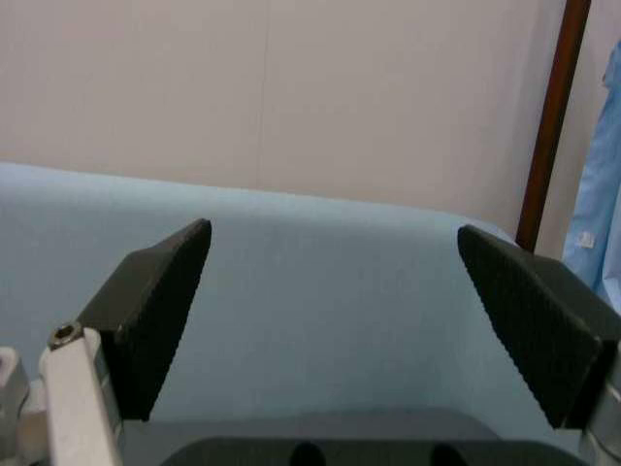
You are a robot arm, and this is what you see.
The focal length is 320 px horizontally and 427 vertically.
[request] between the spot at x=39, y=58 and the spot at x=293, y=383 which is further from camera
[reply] The spot at x=39, y=58 is deeper.
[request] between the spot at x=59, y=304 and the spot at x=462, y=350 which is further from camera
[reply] The spot at x=462, y=350 is deeper.
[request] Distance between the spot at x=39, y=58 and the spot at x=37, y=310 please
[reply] It comes to 29.3 centimeters.
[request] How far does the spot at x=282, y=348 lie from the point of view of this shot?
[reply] Close to 35.4 centimeters.
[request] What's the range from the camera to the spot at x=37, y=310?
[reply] I'd say 30.5 centimeters.
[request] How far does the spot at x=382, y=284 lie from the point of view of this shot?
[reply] The camera is 36.6 centimeters from the spot at x=382, y=284.
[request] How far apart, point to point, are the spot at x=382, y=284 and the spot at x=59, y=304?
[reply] Straight line: 33.9 centimeters.
